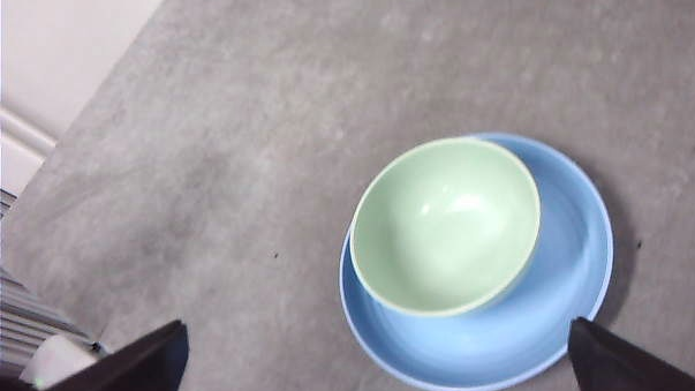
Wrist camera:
> Hit the plate at (485, 350) from its right side, as seen in the image: would it move toward the picture's middle?
Yes
> For the slowest grab of the plate at (485, 350), should the gripper parked at the left or right edge of the picture be used?
Left
